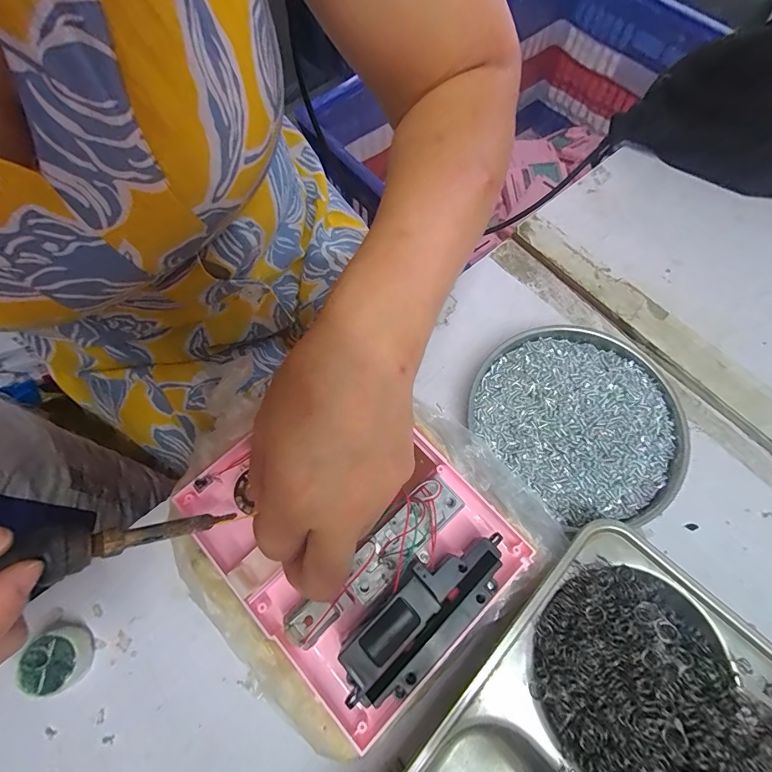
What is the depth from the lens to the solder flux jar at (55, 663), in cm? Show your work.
Edges: (18, 659), (93, 658)
Real size across the line of sight ≈ 4.4 cm
Size in pixels = √((93 − 18)² + (659 − 658)²) = 75 px
Focal length ≈ 410 px
Distance = focal length × real size ÷ size in pixels = 410 × 4.4 ÷ 75 = 24.1 cm
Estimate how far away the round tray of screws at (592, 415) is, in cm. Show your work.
Edges: (505, 342), (664, 510)
Real size across the line of sight ≈ 15.5 cm
Size in pixels = √((664 − 505)² + (510 − 342)²) = 231 px
Distance = focal length × real size ÷ size in pixels = 410 × 15.5 ÷ 231 = 27.5 cm
